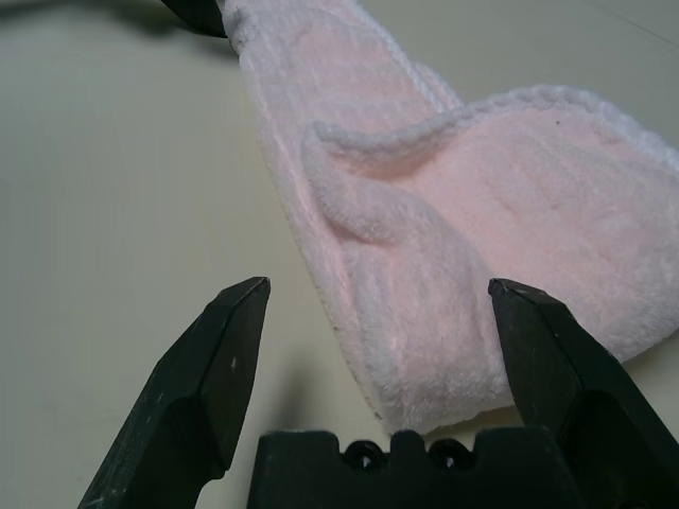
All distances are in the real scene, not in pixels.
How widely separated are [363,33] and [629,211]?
0.238 m

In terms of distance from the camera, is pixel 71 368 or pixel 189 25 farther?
pixel 189 25

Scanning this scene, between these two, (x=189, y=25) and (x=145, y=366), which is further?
(x=189, y=25)

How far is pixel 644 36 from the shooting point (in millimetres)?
392

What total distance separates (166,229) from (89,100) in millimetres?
127

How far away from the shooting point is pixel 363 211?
0.155 meters

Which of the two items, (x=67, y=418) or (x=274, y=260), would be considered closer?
(x=67, y=418)

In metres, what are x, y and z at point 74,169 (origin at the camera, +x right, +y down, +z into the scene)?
(-0.133, -0.044, 0.214)

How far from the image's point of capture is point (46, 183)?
0.205 meters

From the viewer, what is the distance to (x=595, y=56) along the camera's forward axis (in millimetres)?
353

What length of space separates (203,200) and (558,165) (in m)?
0.157

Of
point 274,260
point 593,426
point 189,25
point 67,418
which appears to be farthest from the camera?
point 189,25

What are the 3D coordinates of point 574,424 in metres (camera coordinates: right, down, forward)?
(0.046, 0.032, 0.080)

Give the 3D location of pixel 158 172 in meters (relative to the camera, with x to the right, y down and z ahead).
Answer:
(-0.091, -0.043, 0.218)

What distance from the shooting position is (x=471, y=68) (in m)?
0.320

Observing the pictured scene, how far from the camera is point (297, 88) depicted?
0.830ft

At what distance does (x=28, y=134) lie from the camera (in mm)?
229

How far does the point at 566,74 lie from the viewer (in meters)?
0.326

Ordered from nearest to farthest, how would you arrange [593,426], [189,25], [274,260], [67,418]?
[593,426], [67,418], [274,260], [189,25]

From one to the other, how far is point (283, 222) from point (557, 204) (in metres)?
0.116

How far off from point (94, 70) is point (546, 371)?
0.316 m

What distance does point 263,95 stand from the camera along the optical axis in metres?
0.241

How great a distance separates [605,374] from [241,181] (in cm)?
18.2
